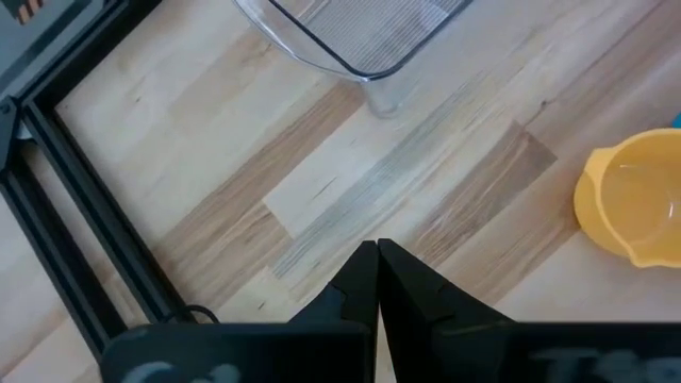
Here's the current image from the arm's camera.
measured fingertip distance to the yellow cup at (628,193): 22.0cm
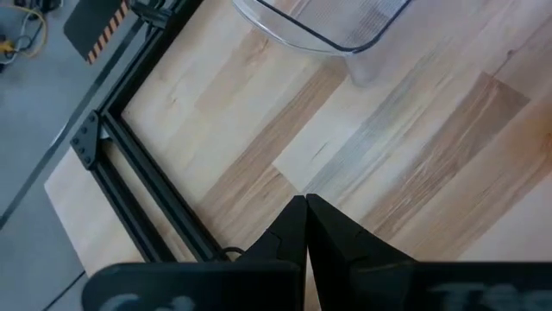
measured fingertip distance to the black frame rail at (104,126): 37.0cm
